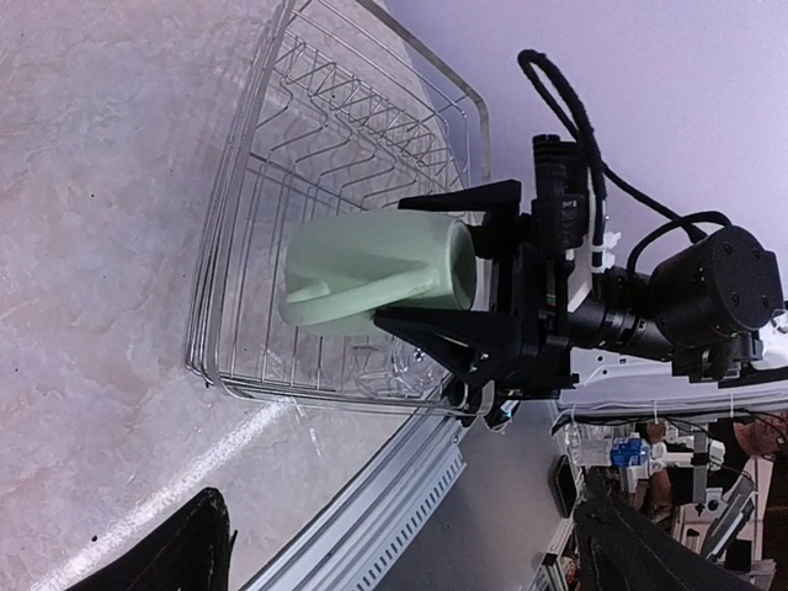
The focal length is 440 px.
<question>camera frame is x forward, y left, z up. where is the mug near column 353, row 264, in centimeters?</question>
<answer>24.3, 2.3, 1.8</answer>
